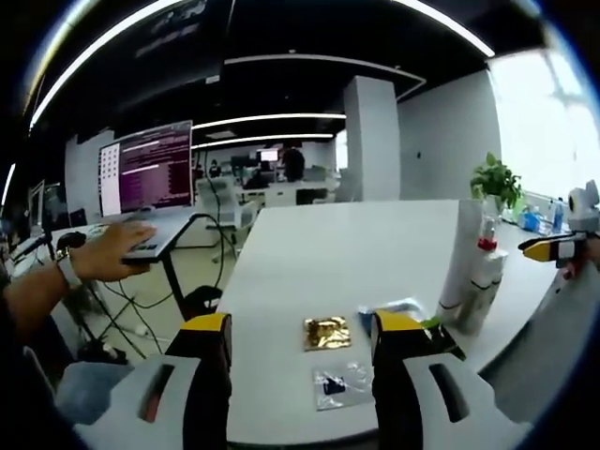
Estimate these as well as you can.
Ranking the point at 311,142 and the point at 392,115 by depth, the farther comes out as the point at 311,142.
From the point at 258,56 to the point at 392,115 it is 8 ft.
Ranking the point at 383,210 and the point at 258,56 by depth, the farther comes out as the point at 258,56.
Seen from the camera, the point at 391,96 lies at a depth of 9 ft.
